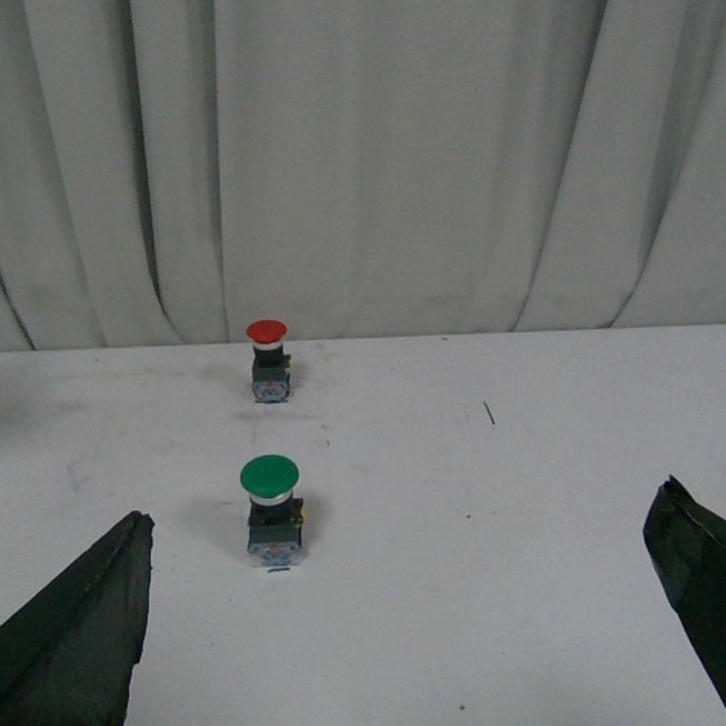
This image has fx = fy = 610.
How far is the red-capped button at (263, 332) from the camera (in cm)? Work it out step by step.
Real size ≈ 3.6 cm
Edge pixels: (246, 332), (285, 332)
Size in pixels = 285 − 246 = 39 px
Distance = focal length × real size ÷ size in pixels = 610 × 3.6 ÷ 39 = 56.3 cm
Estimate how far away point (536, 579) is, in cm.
41.4
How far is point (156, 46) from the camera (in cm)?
52.1
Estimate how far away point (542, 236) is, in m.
0.639
